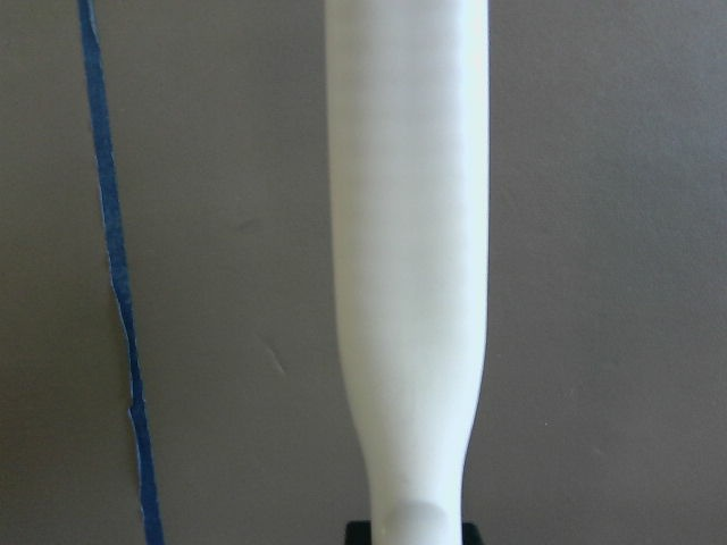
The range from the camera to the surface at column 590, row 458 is 0.24 metres.
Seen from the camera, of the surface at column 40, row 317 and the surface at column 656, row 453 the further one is the surface at column 40, row 317.
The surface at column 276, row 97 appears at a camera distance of 0.25 metres.
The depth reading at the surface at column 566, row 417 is 0.24 metres.
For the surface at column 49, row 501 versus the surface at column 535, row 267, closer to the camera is the surface at column 535, row 267.
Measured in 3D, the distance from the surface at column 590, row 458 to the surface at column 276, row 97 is 0.22 metres.
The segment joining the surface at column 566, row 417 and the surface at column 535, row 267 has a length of 0.07 metres.
